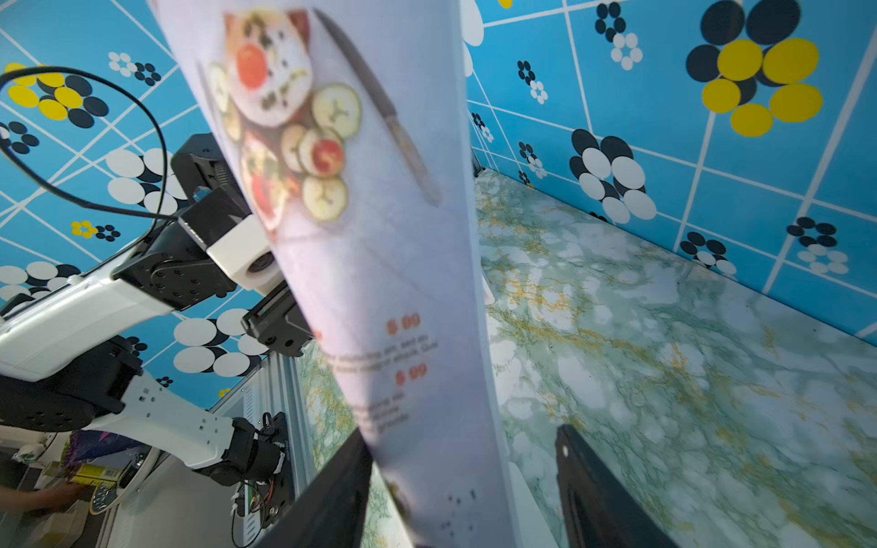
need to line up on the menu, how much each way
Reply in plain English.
Relative to where the gripper currently aims, the menu lies 2.4 centimetres to the left and 9.1 centimetres up.
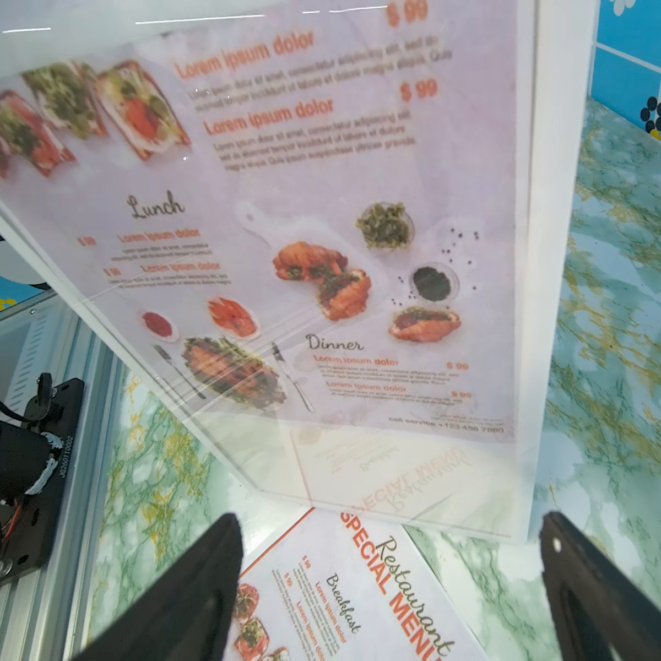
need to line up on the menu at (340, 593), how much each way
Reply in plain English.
Relative to where the gripper currently aims, the menu at (340, 593) lies 3.2 centimetres to the left and 20.0 centimetres down.
